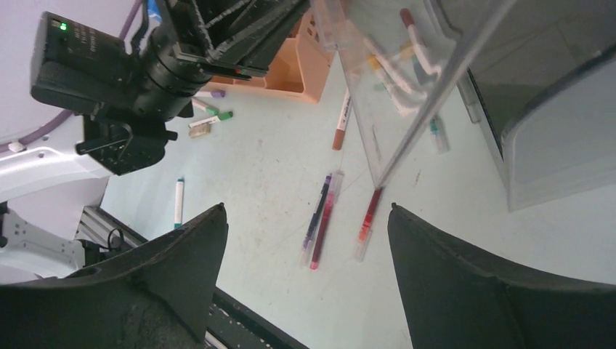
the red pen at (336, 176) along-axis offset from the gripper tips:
8.2 inches
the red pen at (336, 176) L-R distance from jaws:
Right 1.6 inches
